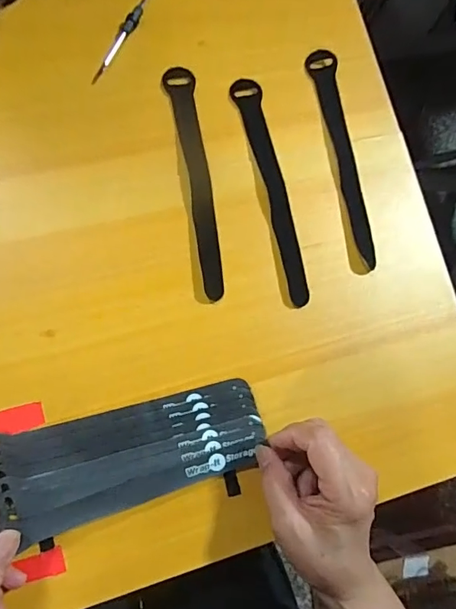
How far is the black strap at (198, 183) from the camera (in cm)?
37.2
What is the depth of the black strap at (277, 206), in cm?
38.1
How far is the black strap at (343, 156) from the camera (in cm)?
39.3
